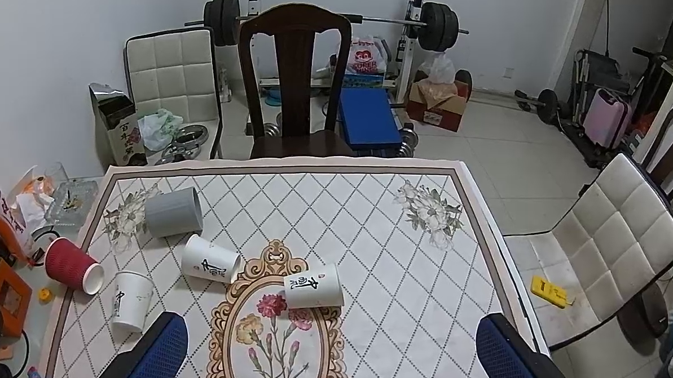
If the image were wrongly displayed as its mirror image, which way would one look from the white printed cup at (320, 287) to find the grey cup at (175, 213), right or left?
right

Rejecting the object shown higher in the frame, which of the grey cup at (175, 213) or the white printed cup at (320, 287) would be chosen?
the white printed cup

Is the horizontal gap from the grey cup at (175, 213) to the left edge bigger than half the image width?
no

